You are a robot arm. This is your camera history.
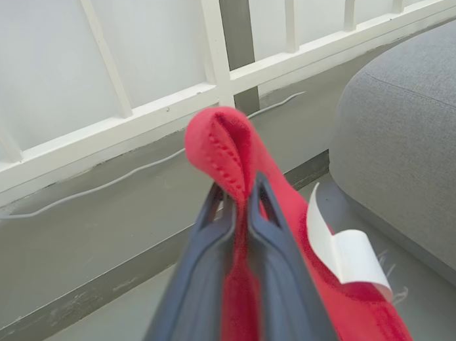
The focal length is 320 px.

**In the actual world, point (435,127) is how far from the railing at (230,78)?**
Around 406 millimetres.

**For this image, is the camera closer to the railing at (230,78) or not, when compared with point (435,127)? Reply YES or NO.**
NO.

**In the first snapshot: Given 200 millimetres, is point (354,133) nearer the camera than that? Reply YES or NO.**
NO.

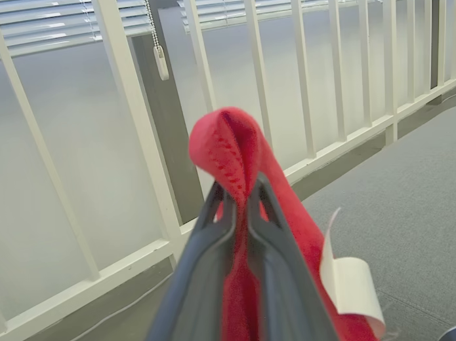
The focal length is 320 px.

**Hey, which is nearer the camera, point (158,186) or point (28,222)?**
Point (158,186) is closer to the camera.

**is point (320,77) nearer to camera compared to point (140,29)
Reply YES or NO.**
NO.

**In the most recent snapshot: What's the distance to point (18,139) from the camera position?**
It's 772 millimetres away.

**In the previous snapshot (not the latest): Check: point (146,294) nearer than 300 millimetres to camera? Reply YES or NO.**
NO.

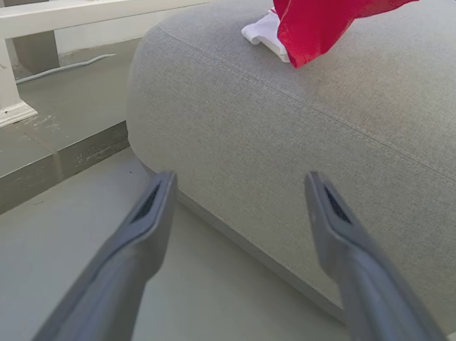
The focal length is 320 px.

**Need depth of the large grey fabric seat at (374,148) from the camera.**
Its depth is about 320 millimetres.

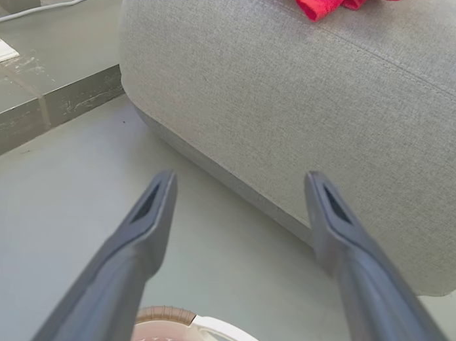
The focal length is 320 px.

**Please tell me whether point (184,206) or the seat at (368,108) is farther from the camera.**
Point (184,206) lies farther out.

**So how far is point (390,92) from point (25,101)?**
About 503 millimetres.

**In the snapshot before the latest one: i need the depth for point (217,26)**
Maybe 417 millimetres.

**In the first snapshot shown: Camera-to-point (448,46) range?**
Maybe 449 millimetres.

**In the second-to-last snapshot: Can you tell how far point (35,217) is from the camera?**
Its depth is about 539 millimetres.

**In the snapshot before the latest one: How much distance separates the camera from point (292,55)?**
Around 338 millimetres.

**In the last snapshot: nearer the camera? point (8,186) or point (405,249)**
Point (405,249) is the nearer one.

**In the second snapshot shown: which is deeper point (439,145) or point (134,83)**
Point (439,145) sits farther back.

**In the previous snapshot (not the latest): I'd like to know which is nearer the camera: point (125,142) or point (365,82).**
It's point (365,82).

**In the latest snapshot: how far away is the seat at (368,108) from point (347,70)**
The distance is about 40 millimetres.

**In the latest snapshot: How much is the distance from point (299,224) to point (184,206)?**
I'd say 188 millimetres.

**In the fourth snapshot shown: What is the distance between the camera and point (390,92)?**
I'd estimate 285 millimetres.

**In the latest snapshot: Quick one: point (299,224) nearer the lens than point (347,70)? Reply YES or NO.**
NO.

